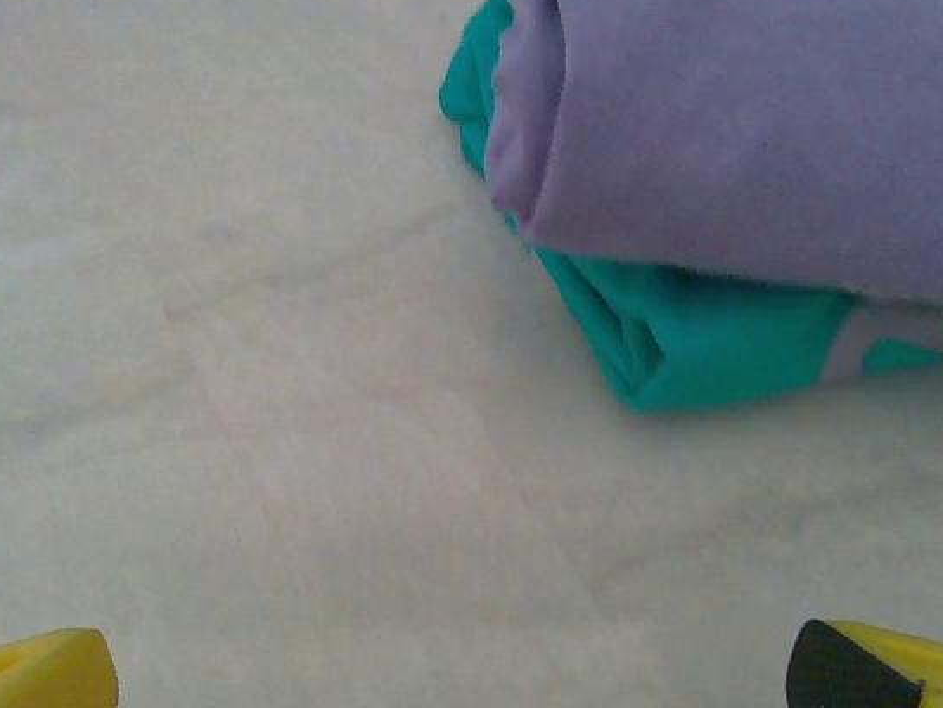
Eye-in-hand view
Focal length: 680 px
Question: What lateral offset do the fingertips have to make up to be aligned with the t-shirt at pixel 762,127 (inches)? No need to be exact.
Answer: right 2

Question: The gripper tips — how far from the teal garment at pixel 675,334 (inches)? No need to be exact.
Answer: 4

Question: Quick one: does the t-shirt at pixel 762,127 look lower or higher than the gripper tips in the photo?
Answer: higher

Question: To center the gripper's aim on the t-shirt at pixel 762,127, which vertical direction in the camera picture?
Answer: up

